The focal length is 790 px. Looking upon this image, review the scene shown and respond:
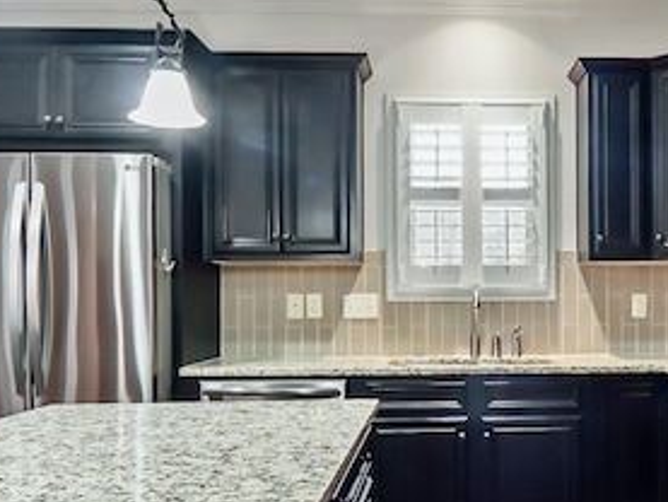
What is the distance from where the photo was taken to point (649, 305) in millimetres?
3903

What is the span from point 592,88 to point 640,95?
0.76ft

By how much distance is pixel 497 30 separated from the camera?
4.11 meters

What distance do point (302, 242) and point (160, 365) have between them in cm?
85

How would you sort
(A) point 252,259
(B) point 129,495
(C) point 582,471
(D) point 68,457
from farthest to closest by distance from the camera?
(A) point 252,259, (C) point 582,471, (D) point 68,457, (B) point 129,495

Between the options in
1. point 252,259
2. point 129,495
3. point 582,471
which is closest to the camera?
point 129,495

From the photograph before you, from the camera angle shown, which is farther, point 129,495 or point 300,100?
point 300,100

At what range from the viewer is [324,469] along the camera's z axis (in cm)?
147

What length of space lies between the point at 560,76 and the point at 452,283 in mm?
1227

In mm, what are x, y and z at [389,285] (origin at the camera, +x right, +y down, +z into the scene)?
(299, 182, 4095)

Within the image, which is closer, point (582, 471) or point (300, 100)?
point (582, 471)

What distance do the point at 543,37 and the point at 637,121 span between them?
0.77 m

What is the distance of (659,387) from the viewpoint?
3.28 meters

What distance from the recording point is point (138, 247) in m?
3.51

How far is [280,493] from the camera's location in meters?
1.29

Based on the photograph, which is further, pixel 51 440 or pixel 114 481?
pixel 51 440

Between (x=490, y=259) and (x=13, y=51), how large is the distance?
2338 millimetres

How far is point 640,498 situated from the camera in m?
3.25

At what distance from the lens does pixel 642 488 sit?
10.7 ft

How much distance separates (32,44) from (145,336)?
55.1 inches

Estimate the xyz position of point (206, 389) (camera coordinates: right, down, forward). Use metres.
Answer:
(-0.52, 0.60, 3.56)

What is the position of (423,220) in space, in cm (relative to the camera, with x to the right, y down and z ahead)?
(47, -15, 408)

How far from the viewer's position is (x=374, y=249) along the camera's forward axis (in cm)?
416
